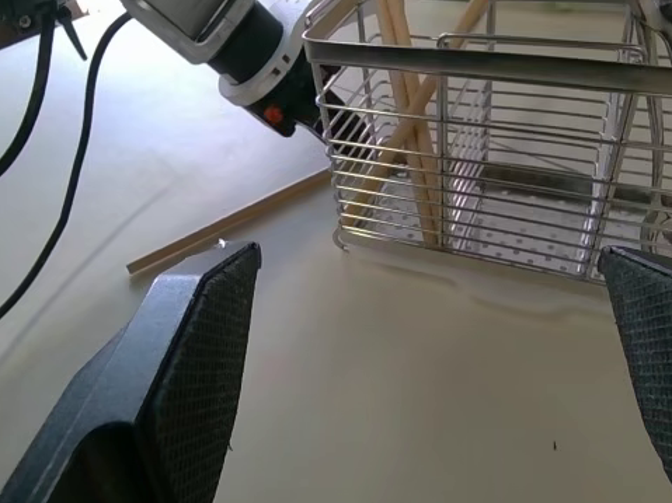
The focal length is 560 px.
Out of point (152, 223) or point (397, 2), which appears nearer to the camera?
point (397, 2)

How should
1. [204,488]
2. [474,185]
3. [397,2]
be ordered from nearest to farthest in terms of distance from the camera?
[204,488]
[397,2]
[474,185]

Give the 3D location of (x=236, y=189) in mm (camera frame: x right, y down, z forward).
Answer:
(-73, -45, 404)

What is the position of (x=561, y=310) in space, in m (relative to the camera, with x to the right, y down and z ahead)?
(0.117, 0.030, 0.283)

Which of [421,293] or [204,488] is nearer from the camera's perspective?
[204,488]

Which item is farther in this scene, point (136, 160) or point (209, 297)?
point (136, 160)

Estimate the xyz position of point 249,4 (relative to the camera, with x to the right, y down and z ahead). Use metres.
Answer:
(-0.049, -0.140, 0.306)

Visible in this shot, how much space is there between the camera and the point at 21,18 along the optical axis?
23.2 centimetres

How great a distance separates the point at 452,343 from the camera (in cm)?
28.0

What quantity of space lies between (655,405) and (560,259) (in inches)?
8.30

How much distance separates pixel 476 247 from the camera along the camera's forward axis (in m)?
0.327

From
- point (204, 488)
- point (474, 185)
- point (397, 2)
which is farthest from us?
point (474, 185)

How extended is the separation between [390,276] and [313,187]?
106mm

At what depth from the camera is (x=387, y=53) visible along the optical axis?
0.222 m

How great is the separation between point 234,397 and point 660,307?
6.5cm

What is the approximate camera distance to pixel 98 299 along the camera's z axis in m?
0.341

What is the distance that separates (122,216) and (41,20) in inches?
6.94

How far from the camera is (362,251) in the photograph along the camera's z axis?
339mm

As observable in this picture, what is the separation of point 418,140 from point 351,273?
8.8cm

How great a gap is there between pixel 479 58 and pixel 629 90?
0.055 meters

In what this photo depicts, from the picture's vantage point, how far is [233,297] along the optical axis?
86 millimetres

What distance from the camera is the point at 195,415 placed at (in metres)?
0.069

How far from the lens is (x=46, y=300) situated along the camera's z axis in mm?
346
